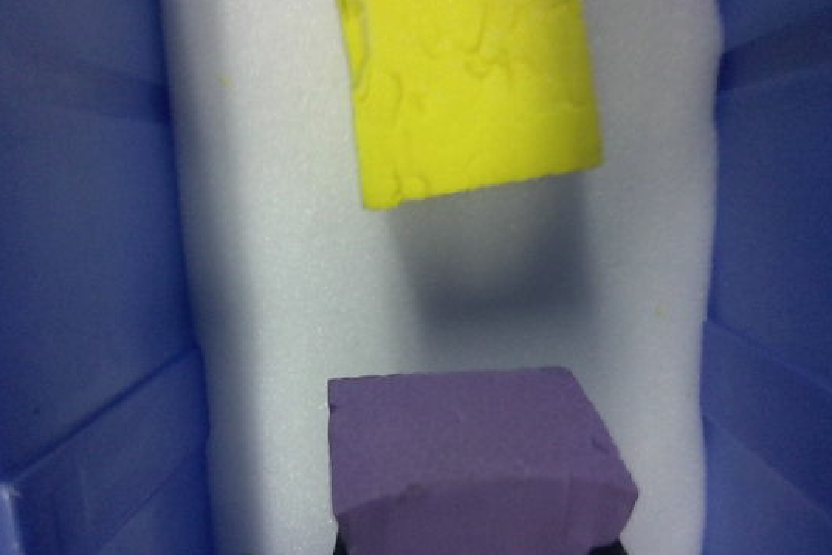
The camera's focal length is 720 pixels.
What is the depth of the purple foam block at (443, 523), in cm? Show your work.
Actual span ≈ 5.1 cm
Opposite edges: (339, 527), (627, 517)
Span in the image = √((627 - 339)² + (527 - 517)²) = 288 px
Depth = focal length · actual span / span in the image = 720 · 5.1 / 288 = 12.7 cm
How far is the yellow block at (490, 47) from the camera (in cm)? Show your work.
Actual span ≈ 5.5 cm
Opposite edges: (351, 69), (585, 33)
Span in the image = √((585 - 351)² + (69 - 33)²) = 237 px
Depth = focal length · actual span / span in the image = 720 · 5.5 / 237 = 16.7 cm
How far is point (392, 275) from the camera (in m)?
0.23
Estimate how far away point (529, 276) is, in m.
0.23
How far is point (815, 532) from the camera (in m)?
0.18
